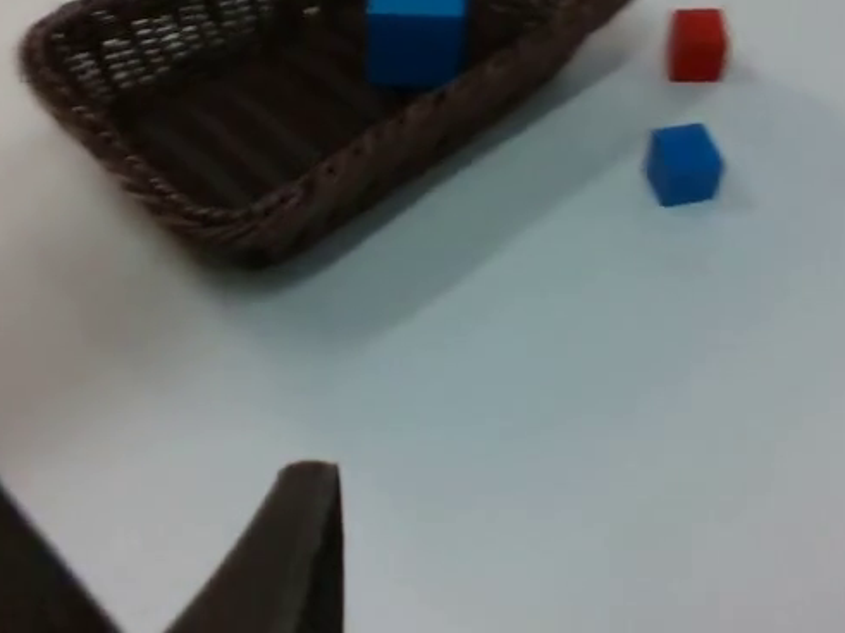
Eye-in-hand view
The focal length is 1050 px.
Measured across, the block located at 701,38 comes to 3 cm.
